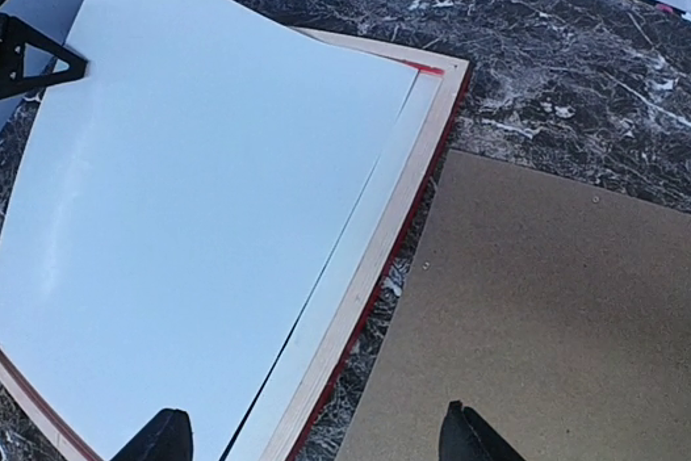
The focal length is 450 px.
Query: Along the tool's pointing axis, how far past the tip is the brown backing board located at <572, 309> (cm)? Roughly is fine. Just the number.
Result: 14
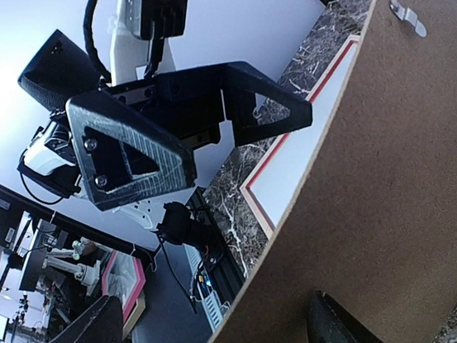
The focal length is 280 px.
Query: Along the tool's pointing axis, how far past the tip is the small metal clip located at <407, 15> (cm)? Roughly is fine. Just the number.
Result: 6
